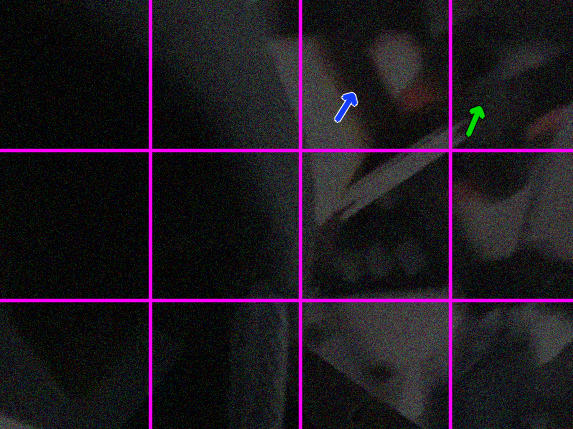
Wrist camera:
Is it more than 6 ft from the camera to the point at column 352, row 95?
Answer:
no
